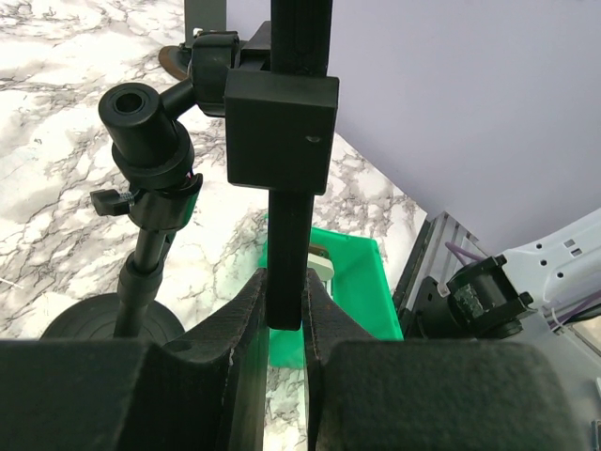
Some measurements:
Camera-to-point at x=322, y=52 range?
[A] 50 millimetres
[B] 88 millimetres
B
Determine whether the point at x=165, y=39 is positioned at a distance of less than 1000 millimetres from the camera.
[A] Yes
[B] No
A
Give the depth of the point at x=296, y=151 relative to the camera.
[A] 174 millimetres
[B] 92 millimetres
B
Please tell me the depth of the point at x=57, y=326 as seen from the camera.
[A] 137 millimetres
[B] 282 millimetres
B
From the camera, how far is the point at x=29, y=327?
[A] 1308 millimetres
[B] 466 millimetres
[C] 780 millimetres
[D] 278 millimetres
D
Find the real distance, not the image one, between the point at x=30, y=17 and the point at x=322, y=52.
[A] 574 millimetres
[B] 1353 millimetres
[C] 881 millimetres
[D] 374 millimetres
A
Who's closer to the camera, the point at x=30, y=17 or the point at x=295, y=41?
[A] the point at x=295, y=41
[B] the point at x=30, y=17
A
